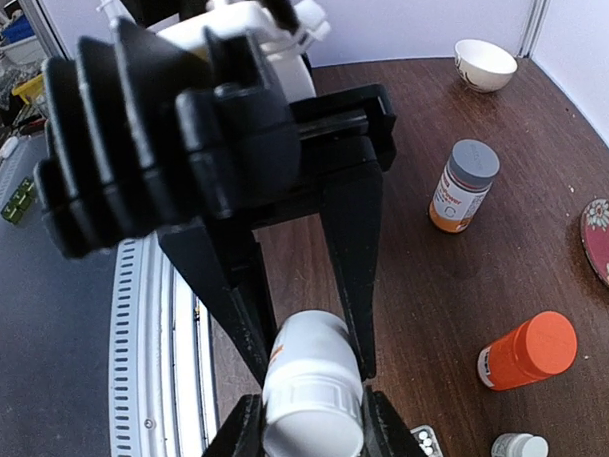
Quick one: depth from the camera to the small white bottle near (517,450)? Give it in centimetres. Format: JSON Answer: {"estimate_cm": 20.7}
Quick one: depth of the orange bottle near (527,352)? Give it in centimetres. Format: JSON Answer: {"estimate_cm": 20.3}
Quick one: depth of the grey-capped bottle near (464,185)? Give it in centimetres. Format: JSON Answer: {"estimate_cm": 30.6}
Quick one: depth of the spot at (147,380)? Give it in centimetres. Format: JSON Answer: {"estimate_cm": 31.3}
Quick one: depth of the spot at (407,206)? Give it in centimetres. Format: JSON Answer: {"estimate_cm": 40.6}
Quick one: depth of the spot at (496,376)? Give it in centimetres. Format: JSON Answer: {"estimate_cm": 25.6}
